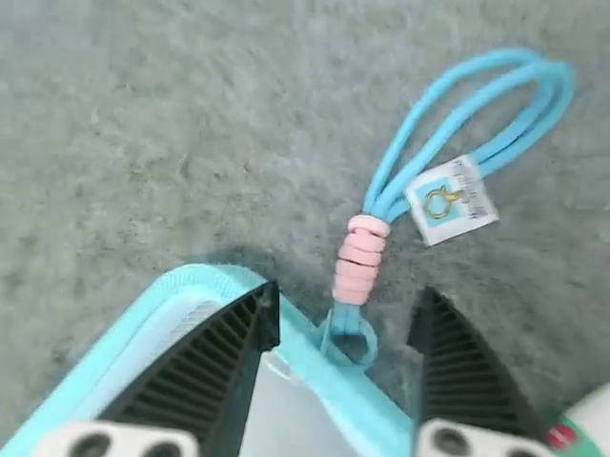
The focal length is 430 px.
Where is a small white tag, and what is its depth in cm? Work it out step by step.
Location: (448, 197)
Edges: (413, 216), (483, 186)
Span in the image = √((483 - 413)² + (216 - 186)²) = 76 px
Actual span ≈ 3.0 cm
Distance from the camera = focal length × actual span / span in the image = 430 × 3.0 / 76 = 17.0 cm
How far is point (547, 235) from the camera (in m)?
0.170
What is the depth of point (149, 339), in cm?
15.8
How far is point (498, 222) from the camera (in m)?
0.171
